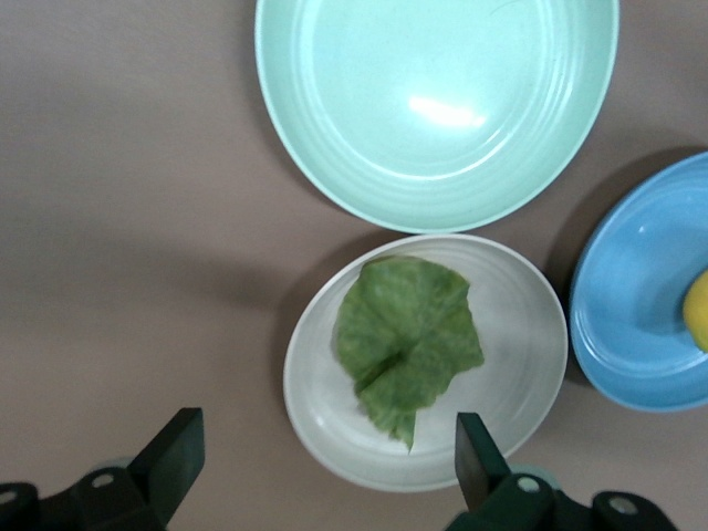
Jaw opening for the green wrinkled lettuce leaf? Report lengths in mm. The green wrinkled lettuce leaf: about 94 mm.
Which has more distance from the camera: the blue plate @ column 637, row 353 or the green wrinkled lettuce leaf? The blue plate is more distant.
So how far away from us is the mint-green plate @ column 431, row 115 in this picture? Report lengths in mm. About 255 mm.
